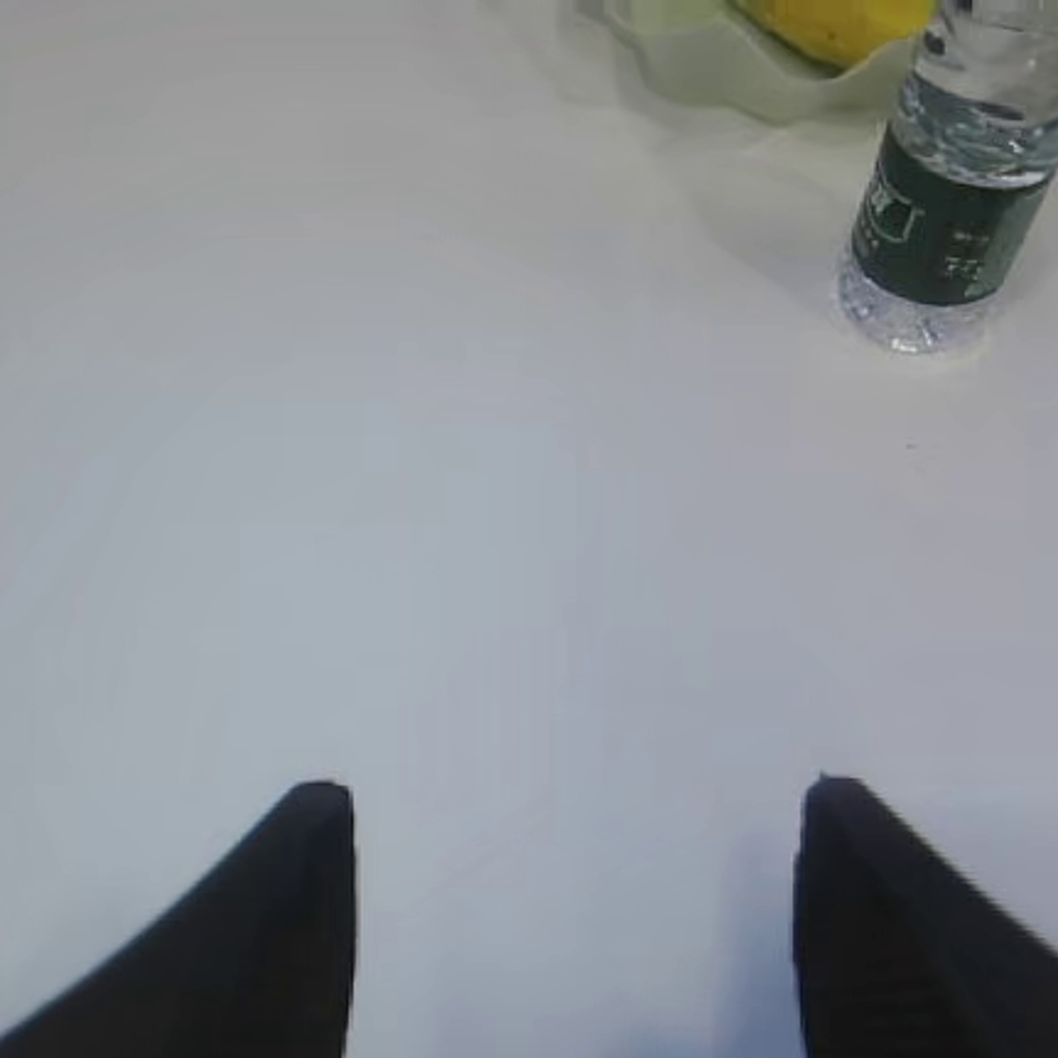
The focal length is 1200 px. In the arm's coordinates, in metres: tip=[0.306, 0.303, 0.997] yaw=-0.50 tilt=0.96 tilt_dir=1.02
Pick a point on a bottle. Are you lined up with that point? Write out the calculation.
Bottle: pixel (1000, 87)
Where the gripper would land if it went straight down: below the image
Gap right in the image ≈ 0.142 m
Gap up in the image ≈ 0.292 m
Image right, in the arm's axes = (cos(yaw), sin(yaw)) = (cos(-0.50), sin(-0.50)) = (0.878, -0.479)
Image up, in the arm's axes = (-sin(yaw), cos(yaw)) = (0.479, 0.878)
Move = gap right * image right + gap up * image up = 0.142 * (0.878, -0.479) + 0.292 * (0.479, 0.878) = (0.265, 0.188) m
New position = tip + move = (0.306, 0.303) + (0.265, 0.188) = (0.571, 0.491) m
Distance to move = sqrt(0.265^2 + 0.188^2) = 0.325 m
Lined up (within 0.02 m)? 0.325 >= 0.02, so no
